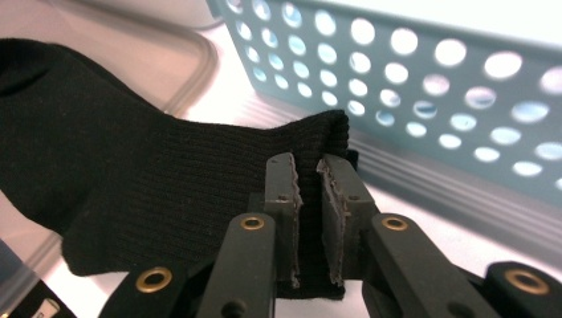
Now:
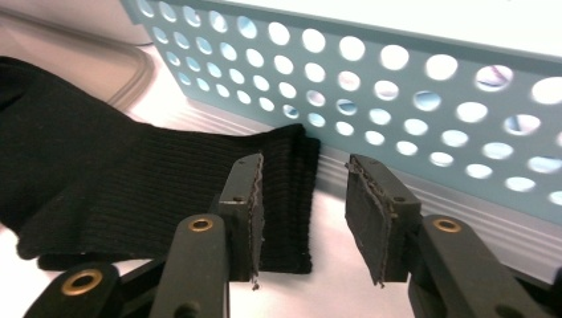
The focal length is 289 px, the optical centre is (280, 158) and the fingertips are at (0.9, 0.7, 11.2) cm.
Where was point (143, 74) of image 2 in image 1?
[208, 64]
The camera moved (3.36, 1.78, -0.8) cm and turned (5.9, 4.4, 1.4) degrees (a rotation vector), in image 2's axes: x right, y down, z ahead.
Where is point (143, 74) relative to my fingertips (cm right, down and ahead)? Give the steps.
In image 1: (208, 64)
Lens distortion: small
With the camera's turn undone = (208, 64) rotated by (-5.9, -4.4, -1.4) degrees = (184, 96)
Disparity in x = 184 - 143 = 41 px
Pixels from centre = 184 - 280 = -96 px
Depth = (focal length * move right - pixels from centre * move ahead) / disparity = (289 * 3.36 - (-96) * (-0.8)) / 41 = (971.04 - 76.8) / 41 = 894.24 / 41 = 21.8 cm
Right of the camera = (x - centre x) * depth / focal length = (143 - 280) * 21.8 / 289 = -10.3 cm
Down from the camera = (y - centre y) * depth / focal length = (74 - 158) * 21.8 / 289 = -6.3 cm
From the fingertips = (right, down, depth) - fingertips = (-10.3, -6.3, 21.8) - (0.9, 0.7, 11.2) = (-11.2, -7.0, 10.6) cm
Is that point where the fingertips would close? no
